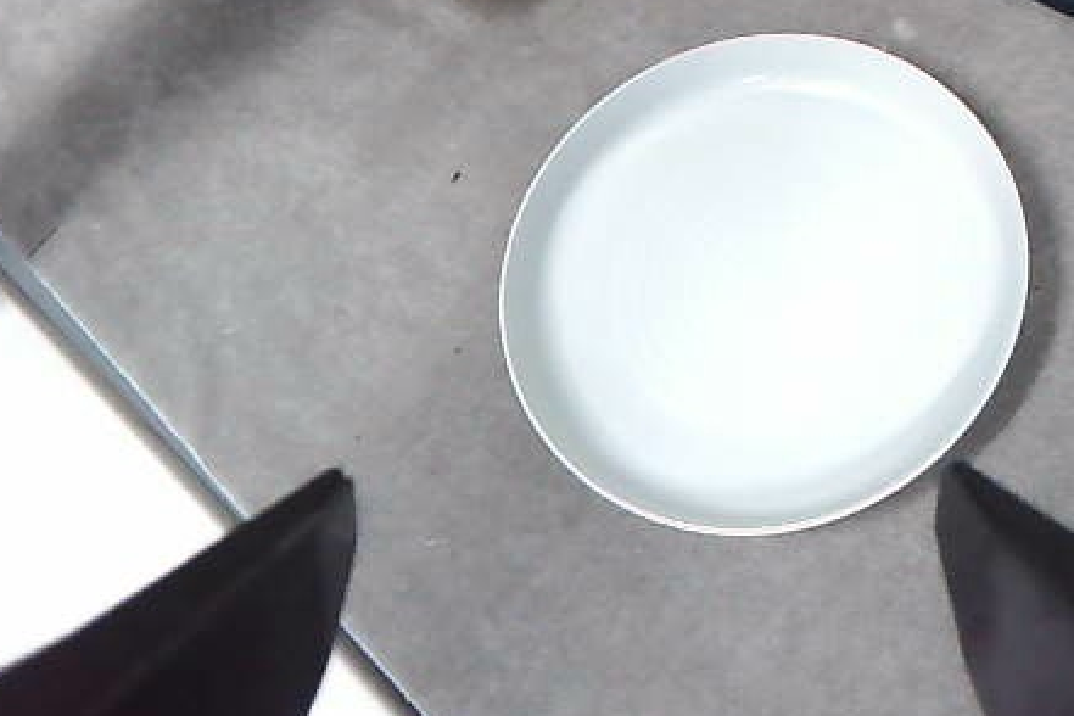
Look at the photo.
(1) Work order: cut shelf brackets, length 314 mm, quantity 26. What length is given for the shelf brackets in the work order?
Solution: 314 mm
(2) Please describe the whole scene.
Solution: An empty, pale dish with a raised rim rests on a mottled grey surface. Two dark, pointed gripper fingers reach in from the lower left and lower right. A bright white area lies beyond the edge of the grey surface at the left.
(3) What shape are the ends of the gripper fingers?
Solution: They taper to points.
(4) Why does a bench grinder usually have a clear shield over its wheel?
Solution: It helps protect the user's face and eyes from sparks and flying grit while still letting them see the work.
(5) Give me the range from the camera to the white plate at x=765, y=278.
Solution: 39.0 centimeters
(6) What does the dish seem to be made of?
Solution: Glazed ceramic, or possibly smooth plastic
